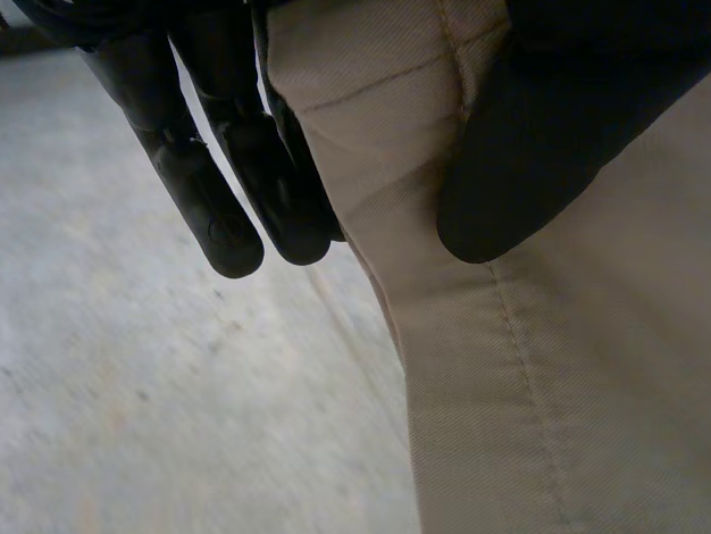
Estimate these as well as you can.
Out of the point at (344, 258) and the point at (400, 401), closest to the camera is the point at (400, 401).
In the real scene, the point at (344, 258) and the point at (98, 276) are separated by 37.8 cm, point to point.
In this photo, of the point at (170, 418) and the point at (82, 194), the more distant one is the point at (82, 194).
